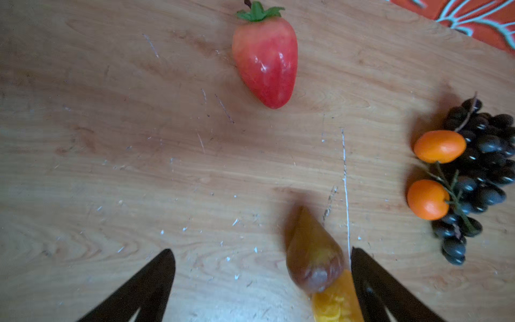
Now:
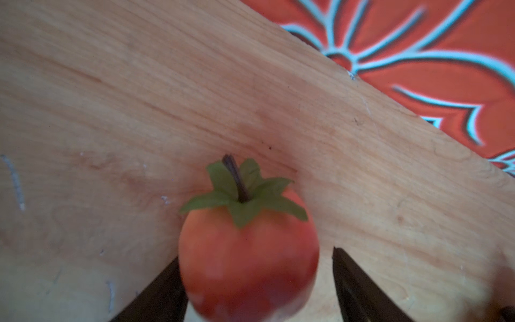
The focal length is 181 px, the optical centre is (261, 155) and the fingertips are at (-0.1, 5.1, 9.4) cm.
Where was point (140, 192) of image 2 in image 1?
[204, 48]
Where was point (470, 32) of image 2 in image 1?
out of view
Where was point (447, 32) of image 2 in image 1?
out of view
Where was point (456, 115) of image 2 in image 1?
out of view
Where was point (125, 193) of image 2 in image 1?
[198, 49]
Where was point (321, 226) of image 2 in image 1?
[306, 65]
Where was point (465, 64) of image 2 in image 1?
out of view
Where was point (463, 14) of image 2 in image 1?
out of view
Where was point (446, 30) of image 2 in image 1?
out of view
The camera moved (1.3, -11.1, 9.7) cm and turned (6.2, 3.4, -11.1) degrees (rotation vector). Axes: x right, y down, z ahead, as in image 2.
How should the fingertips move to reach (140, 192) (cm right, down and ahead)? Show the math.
In image 1: (204, 48)
Lens distortion: small, but non-square pixels can throw off triangulation
Estimated depth ≈ 9.6 cm
Right of the camera = (x - centre x) · depth / focal length = (140 - 261) · 9.6 / 181 = -6.4 cm
Down from the camera = (y - centre y) · depth / focal length = (192 - 155) · 9.6 / 181 = 2.0 cm
From the fingertips = (right, down, depth) - fingertips = (-6.4, 2.0, 9.6) - (-0.1, 5.1, 9.4) = (-6.3, -3.1, 0.2) cm
Between the fingers? no
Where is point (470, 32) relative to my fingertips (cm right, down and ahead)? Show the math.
In image 1: out of view, so can't triangulate
Estimated depth ≈ 11.0 cm
Right of the camera ≈ 12.8 cm
Down from the camera ≈ -7.0 cm
From the fingertips = (right, down, depth) - fingertips = (12.8, -7.0, 11.0) - (-0.1, 5.1, 9.4) = (12.9, -12.1, 1.6) cm
Between the fingers? no
